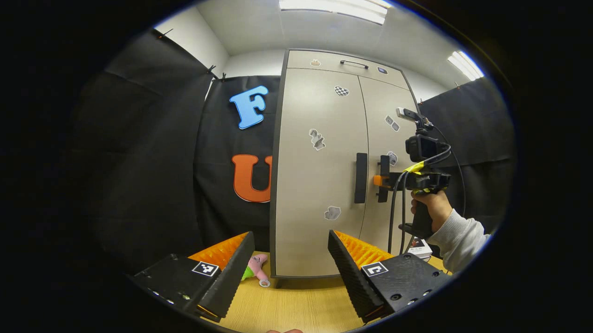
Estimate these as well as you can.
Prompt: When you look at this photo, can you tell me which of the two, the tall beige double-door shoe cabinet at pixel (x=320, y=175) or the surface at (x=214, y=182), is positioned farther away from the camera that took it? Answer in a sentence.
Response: My answer is the surface at (x=214, y=182).

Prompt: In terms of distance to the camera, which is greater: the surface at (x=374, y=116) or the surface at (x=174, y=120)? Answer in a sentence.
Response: It's the surface at (x=174, y=120).

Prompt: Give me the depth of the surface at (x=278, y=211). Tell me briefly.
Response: Looks like 374 millimetres.

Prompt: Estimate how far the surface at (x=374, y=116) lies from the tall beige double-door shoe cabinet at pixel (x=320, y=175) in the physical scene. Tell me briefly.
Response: About 253 millimetres apart.

